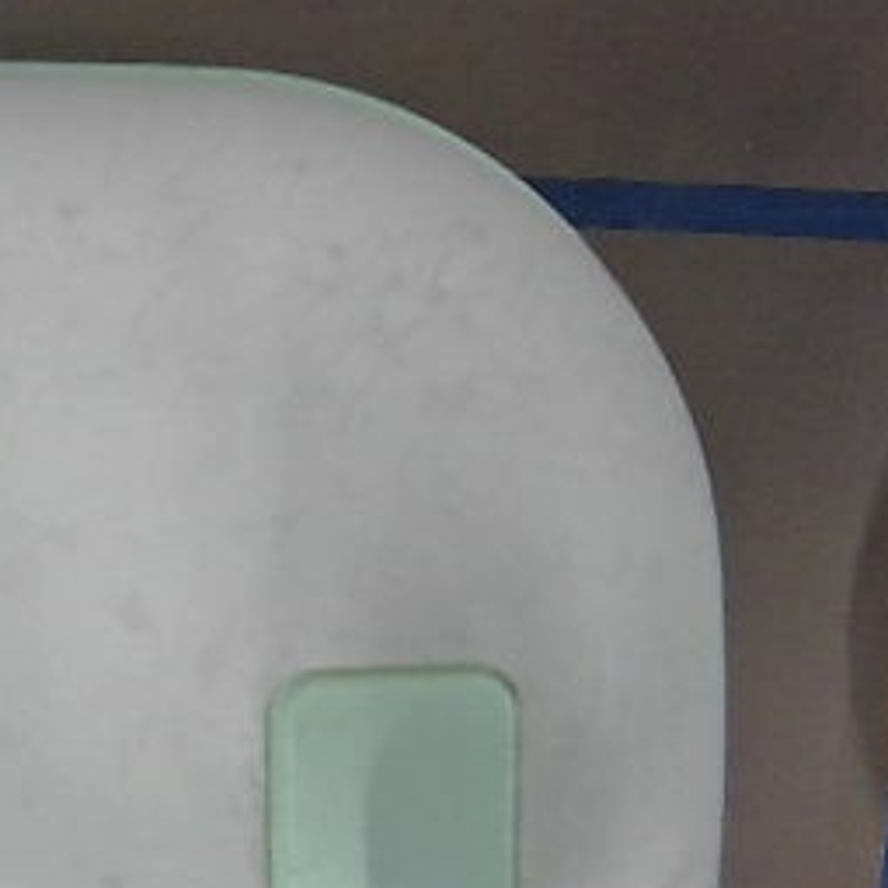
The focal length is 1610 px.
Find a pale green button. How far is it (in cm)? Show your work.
Pixel: (388, 760)
Edges: (269, 863), (513, 863)
Size in the image = 513 - 269 = 244 px
Real size ≈ 2.6 cm
Depth = focal length · real size / size in the image = 1610 · 2.6 / 244 = 17.2 cm
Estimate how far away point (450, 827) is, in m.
0.168
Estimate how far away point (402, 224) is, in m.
0.164
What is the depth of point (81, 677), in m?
0.164
